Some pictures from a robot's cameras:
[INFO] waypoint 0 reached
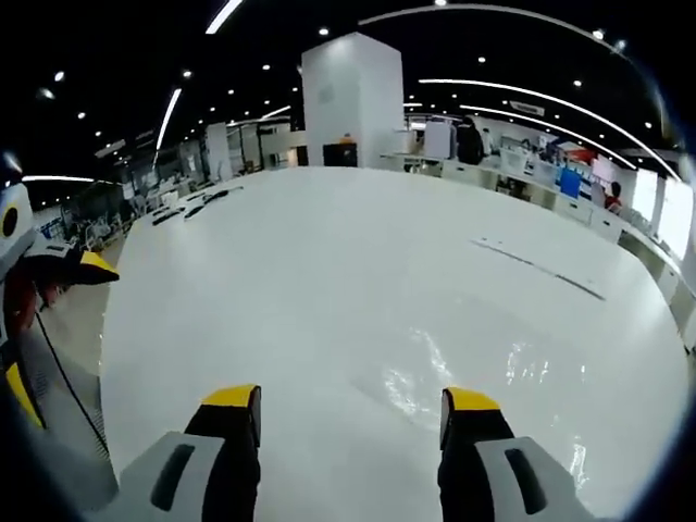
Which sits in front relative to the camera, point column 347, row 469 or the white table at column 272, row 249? point column 347, row 469
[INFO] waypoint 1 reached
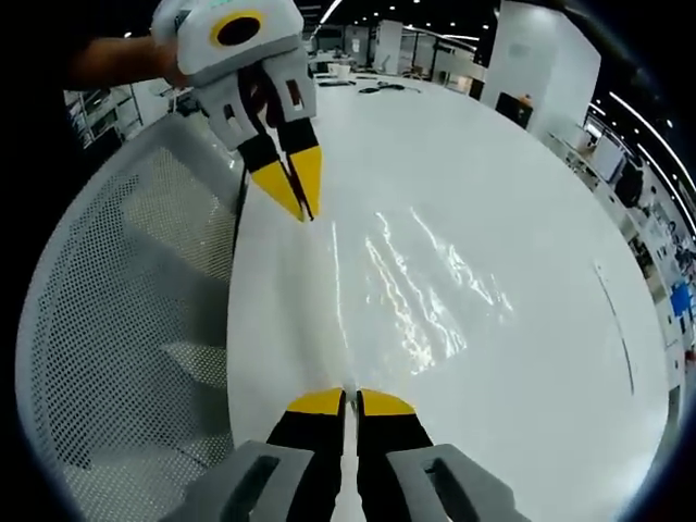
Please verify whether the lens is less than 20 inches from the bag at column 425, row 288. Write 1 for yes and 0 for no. 1
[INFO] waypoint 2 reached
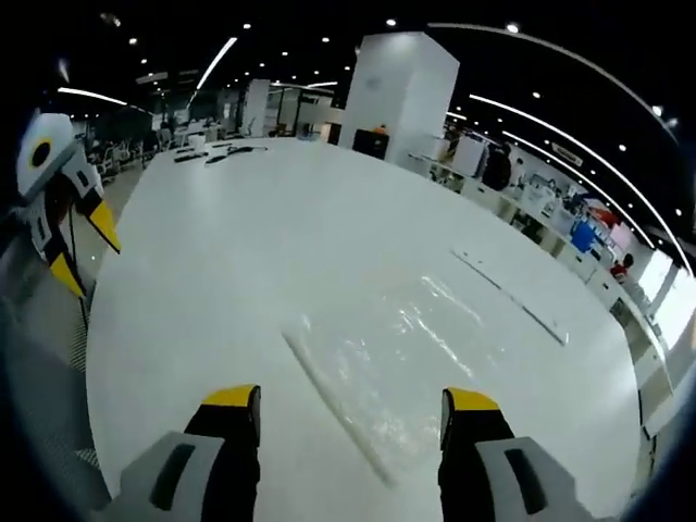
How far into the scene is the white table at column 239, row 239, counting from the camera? about 12.5 inches
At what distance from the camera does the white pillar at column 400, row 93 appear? about 74.2 inches
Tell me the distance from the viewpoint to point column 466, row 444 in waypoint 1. about 5.4 inches
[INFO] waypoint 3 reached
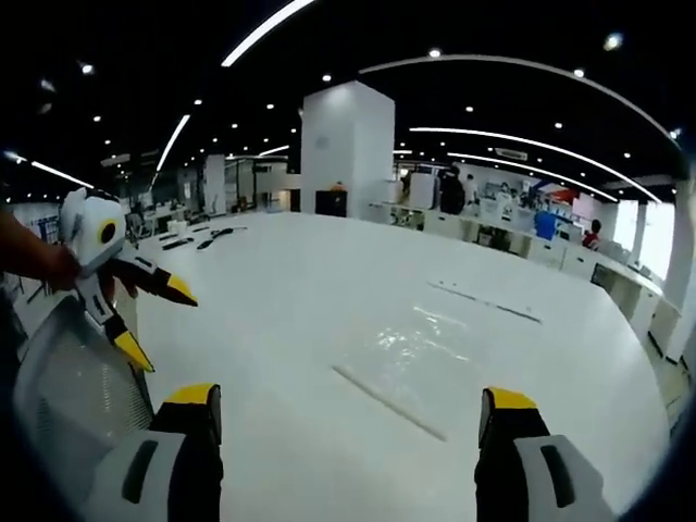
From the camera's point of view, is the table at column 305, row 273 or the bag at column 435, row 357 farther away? the table
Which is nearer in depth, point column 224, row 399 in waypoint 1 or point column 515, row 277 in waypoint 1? point column 224, row 399 in waypoint 1
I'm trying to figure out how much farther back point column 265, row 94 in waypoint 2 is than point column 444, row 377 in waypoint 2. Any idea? about 160.4 inches
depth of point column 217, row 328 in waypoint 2 about 7.7 inches
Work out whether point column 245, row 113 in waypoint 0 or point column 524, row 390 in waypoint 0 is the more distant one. point column 245, row 113 in waypoint 0
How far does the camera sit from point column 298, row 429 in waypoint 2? about 5.7 inches
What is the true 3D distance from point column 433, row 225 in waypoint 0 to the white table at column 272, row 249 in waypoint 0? about 12.7 inches
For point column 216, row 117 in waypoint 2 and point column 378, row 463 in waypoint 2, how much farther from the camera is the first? about 154.2 inches
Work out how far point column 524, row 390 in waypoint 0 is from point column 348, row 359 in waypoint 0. about 6.6 inches
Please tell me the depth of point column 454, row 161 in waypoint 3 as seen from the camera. about 198.2 inches
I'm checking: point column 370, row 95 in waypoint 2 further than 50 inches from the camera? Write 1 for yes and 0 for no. 1
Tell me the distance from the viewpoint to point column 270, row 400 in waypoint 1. about 6.0 inches
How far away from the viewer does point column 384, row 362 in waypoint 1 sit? about 6.9 inches
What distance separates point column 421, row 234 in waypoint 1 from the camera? about 9.9 inches
